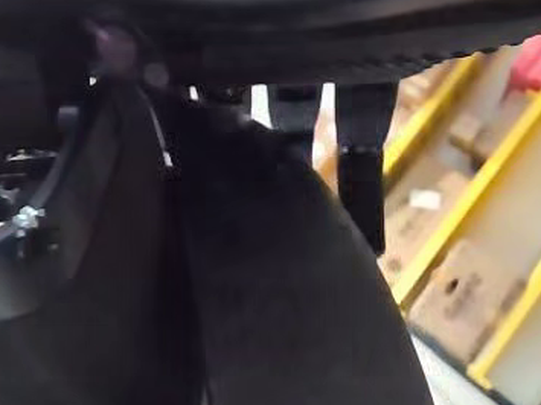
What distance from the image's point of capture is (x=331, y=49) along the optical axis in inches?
2.61

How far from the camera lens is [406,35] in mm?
64

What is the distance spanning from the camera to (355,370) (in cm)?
6.9

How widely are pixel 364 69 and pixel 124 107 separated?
1.47 inches

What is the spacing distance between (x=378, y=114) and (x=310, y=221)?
0.195 feet

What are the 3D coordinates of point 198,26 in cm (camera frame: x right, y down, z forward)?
(-0.9, -2.2, 5.6)

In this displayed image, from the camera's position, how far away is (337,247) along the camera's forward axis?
3.07 inches

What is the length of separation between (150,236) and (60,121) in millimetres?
21

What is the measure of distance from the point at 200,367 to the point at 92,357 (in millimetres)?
16

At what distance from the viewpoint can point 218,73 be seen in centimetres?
6.7

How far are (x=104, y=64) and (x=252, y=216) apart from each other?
0.107ft

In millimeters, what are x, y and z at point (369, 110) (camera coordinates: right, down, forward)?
(26, -24, 124)

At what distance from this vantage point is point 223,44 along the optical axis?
6.1 centimetres

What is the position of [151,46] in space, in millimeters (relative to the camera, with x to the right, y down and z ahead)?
(-16, -22, 61)

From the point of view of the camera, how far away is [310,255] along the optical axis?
0.247 feet

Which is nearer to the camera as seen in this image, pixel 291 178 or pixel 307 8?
pixel 307 8

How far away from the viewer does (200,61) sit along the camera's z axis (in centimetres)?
6.4

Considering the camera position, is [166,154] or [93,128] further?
[166,154]

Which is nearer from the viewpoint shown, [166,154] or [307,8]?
[307,8]

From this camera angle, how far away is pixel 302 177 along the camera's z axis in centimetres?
8.2
